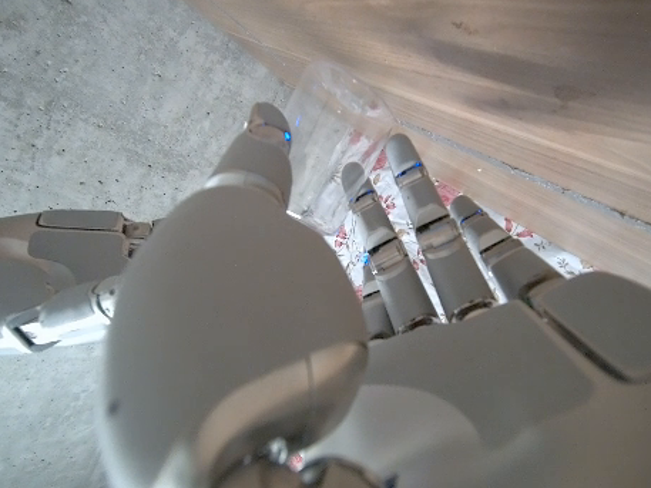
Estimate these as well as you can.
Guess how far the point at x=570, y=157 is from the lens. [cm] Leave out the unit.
18.4
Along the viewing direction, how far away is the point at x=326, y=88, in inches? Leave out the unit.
5.4
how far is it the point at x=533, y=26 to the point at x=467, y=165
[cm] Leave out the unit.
26.9
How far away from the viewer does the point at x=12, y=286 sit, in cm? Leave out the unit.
16.5
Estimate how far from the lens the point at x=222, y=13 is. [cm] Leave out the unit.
48.5
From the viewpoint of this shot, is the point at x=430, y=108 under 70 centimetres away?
yep
